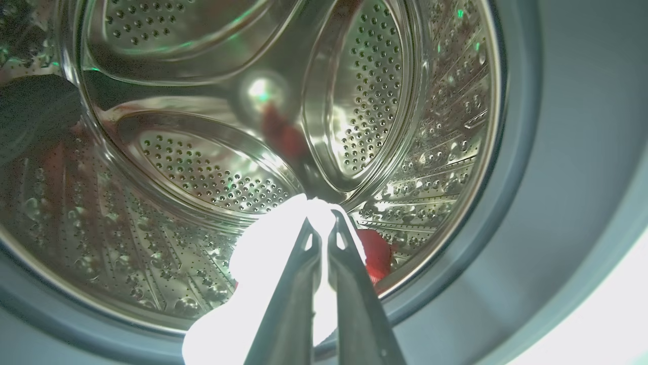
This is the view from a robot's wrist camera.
(1) Along the viewing direction, how far away is pixel x=51, y=123? Roughly is fine.
Solution: Around 0.20 m
(2) depth of pixel x=153, y=335
Roughly is fine.
Solution: Around 0.19 m
(3) What is the depth value of pixel x=117, y=347? Roughly is fine.
Solution: Around 0.17 m
(4) Is the separation between pixel x=443, y=340 and the camera under 0.076 m? (yes/no)
Solution: No
(5) Give the depth of pixel x=89, y=337 relative to the camera. Roughly is fine.
Solution: Around 0.16 m
(6) I'd like the distance from the camera to pixel x=443, y=288. Roughly is fine.
Solution: Around 0.17 m
(7) How far does pixel x=132, y=342 lie from the point of view of this shot? Roughly is fine.
Solution: Around 0.18 m
